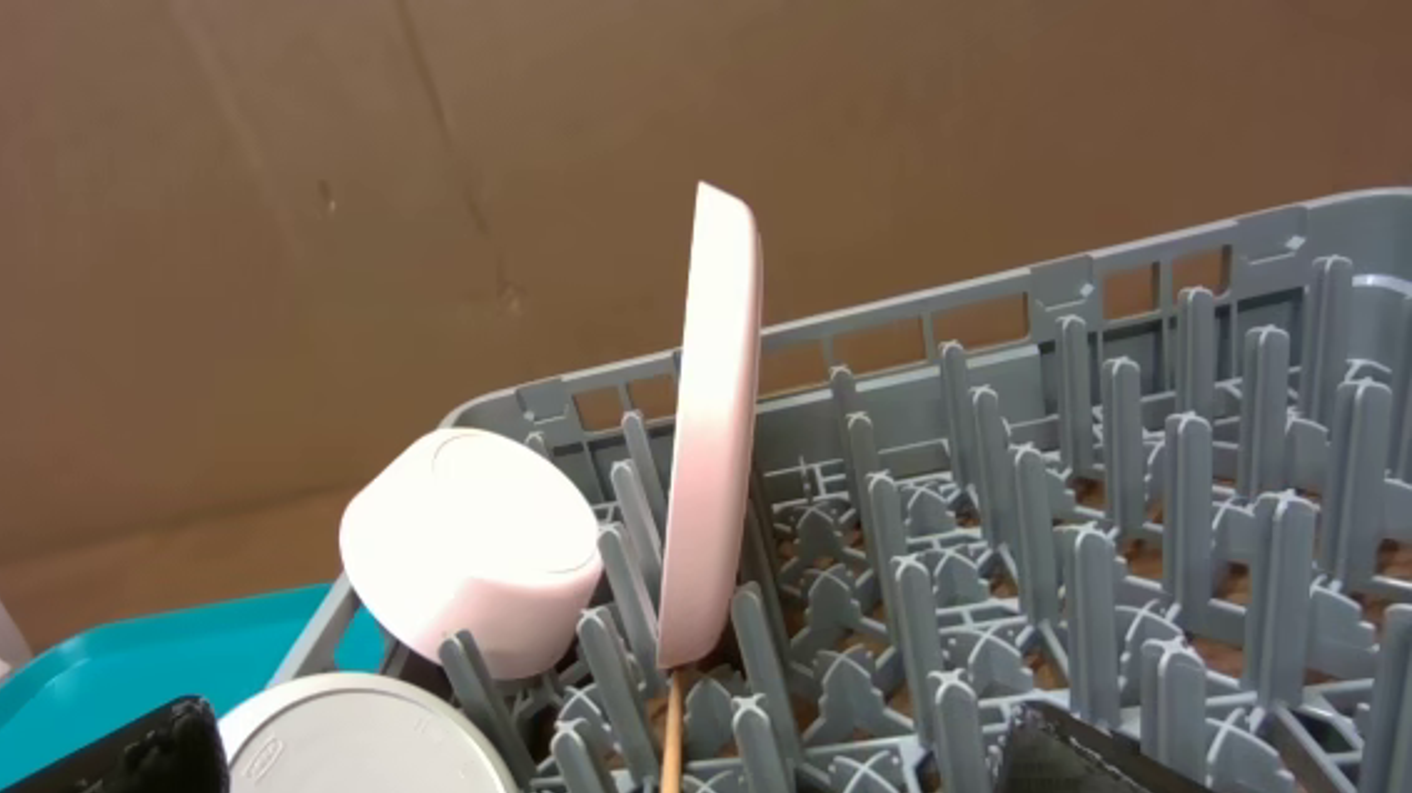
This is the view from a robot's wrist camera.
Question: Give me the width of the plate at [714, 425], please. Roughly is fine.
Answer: 2 cm

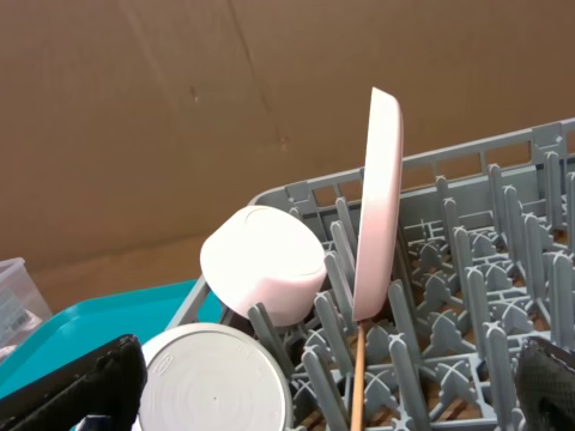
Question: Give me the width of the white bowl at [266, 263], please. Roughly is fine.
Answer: 11 cm

